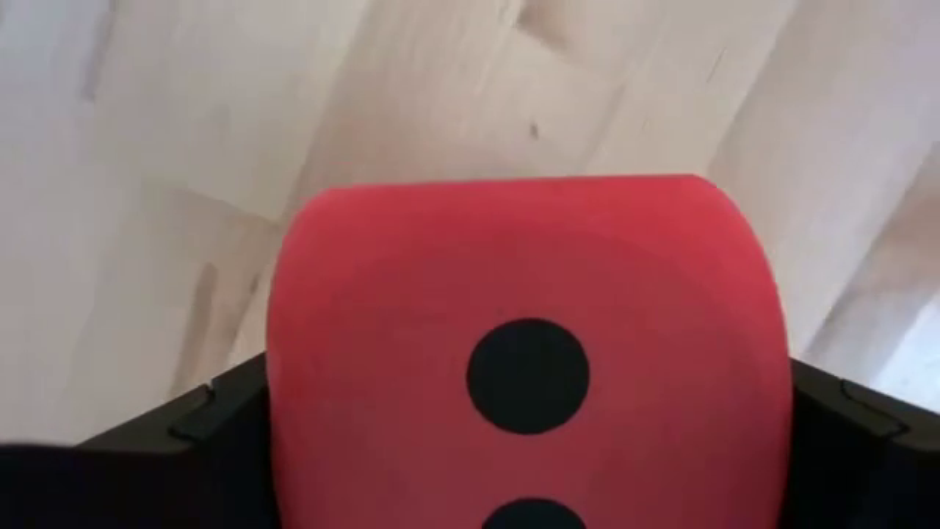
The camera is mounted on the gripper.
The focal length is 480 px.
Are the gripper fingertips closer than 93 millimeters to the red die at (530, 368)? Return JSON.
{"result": true}
